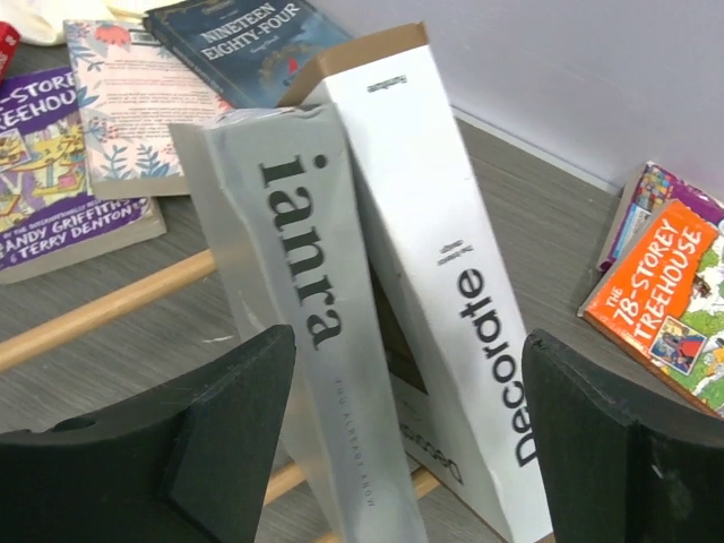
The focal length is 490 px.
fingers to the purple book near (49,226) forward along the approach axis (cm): 20.3
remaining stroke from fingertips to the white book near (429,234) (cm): 4.6
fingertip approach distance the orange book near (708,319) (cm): 16.0
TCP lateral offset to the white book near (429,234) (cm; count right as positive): 0.8
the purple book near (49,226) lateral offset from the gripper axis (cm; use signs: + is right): -29.3
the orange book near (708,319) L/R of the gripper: right
